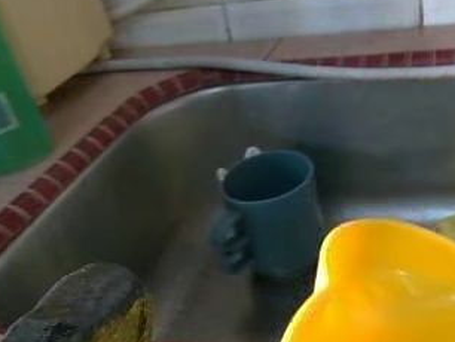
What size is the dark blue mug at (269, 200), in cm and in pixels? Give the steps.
Actual size: about 10.9 cm
Endpoints: (261, 273), (276, 151)
Size in the image = sqrt((276 - 261)^2 + (273 - 151)^2) = 123 px
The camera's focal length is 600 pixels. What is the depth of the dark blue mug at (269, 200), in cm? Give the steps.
Distance from the camera = focal length * actual size / size in the image = 600 * 10.9 / 123 = 53.2 cm
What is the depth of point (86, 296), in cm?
8.7
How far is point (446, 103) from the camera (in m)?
0.495
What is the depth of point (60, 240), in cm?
42.7
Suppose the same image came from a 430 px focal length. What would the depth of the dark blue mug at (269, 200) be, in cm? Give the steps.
Distance from the camera = focal length * actual size / size in the image = 430 * 10.9 / 123 = 38.1 cm
